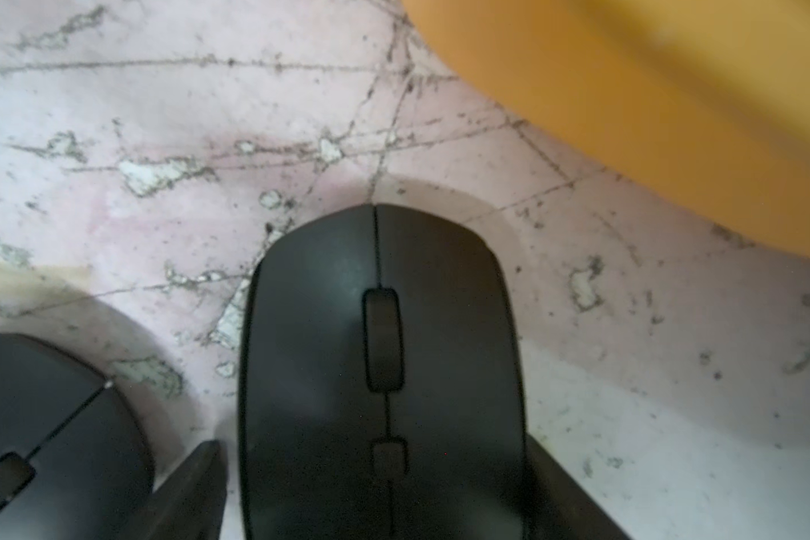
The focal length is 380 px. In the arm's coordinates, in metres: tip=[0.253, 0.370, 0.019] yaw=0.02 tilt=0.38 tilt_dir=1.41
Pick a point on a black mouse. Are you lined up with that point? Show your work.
Black mouse: pixel (380, 397)
Going straight down, the gripper lands at: (363, 462)
Error right in the image: about 0.002 m
Error up in the image: about 0.024 m
Image right, in the arm's axes = (cos(yaw), sin(yaw)) = (cos(0.02), sin(0.02)) = (1.000, 0.020)
Image up, in the arm's axes = (-sin(yaw), cos(yaw)) = (-0.020, 1.000)
Move = error right * image right + error up * image up = 0.002 * (1.000, 0.020) + 0.024 * (-0.020, 1.000) = (0.002, 0.024) m
New position = tip + move = (0.253, 0.370) + (0.002, 0.024) = (0.255, 0.394) m
Distance to move = sqrt(0.002^2 + 0.024^2) = 0.024 m
Lined up (within 0.02 m)? 0.024 >= 0.02, so no
